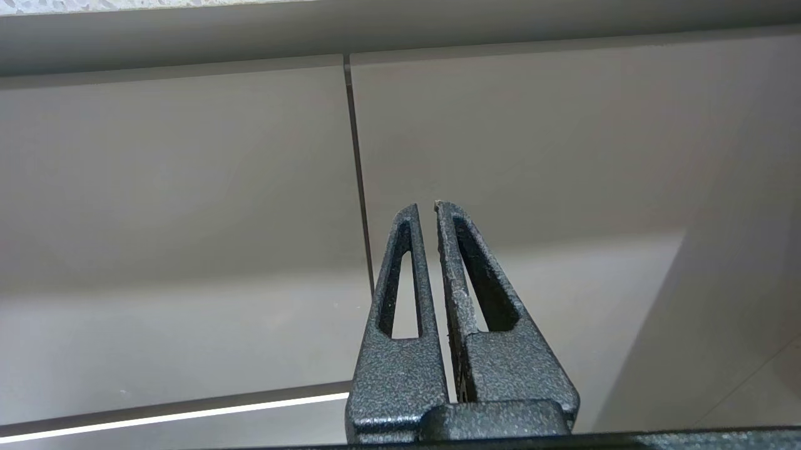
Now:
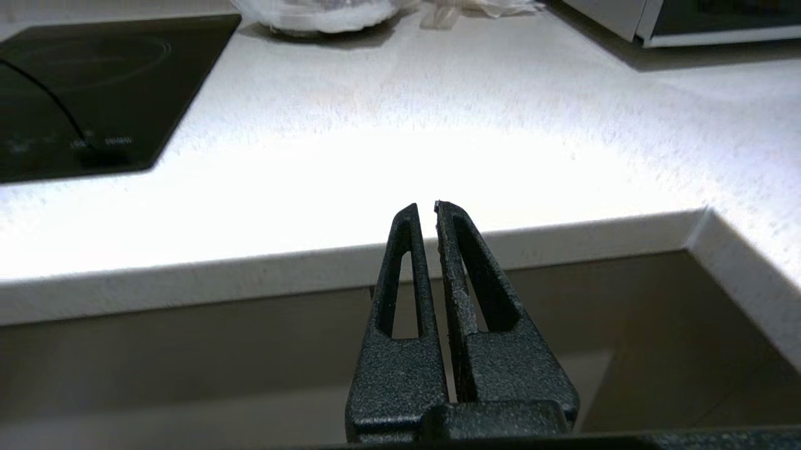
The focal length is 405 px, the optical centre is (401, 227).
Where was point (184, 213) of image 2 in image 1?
out of view
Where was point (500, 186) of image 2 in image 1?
out of view
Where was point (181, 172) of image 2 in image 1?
out of view
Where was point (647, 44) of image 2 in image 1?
out of view
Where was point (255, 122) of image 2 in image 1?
out of view
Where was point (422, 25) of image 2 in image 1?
out of view
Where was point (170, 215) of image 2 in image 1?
out of view
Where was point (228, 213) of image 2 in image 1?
out of view
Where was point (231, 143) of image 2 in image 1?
out of view
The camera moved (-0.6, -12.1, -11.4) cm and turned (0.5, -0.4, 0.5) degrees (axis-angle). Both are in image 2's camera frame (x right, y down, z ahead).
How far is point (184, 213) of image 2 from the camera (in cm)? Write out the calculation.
Same point in image 1: out of view, so can't triangulate
Estimated depth ≈ 26.8 cm
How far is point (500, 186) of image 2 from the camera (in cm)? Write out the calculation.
Same point in image 1: out of view, so can't triangulate
Estimated depth ≈ 28.2 cm
